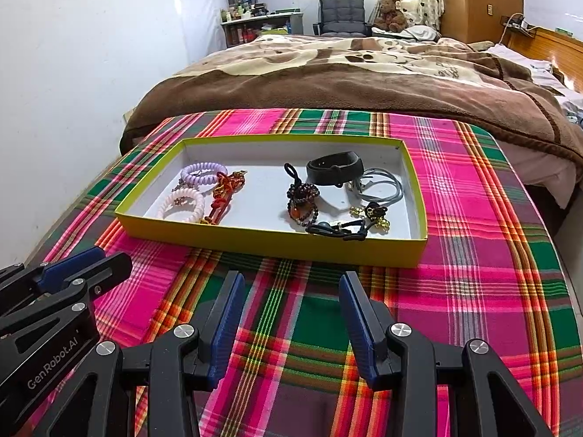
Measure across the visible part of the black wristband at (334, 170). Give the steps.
Real size: about 5.4 cm
Endpoints: (307, 176), (362, 165)
Size in pixels = sqrt((362 - 307)^2 + (176 - 165)^2) = 56 px
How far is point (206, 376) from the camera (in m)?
0.063
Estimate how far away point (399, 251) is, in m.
0.180
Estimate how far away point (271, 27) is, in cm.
227.3
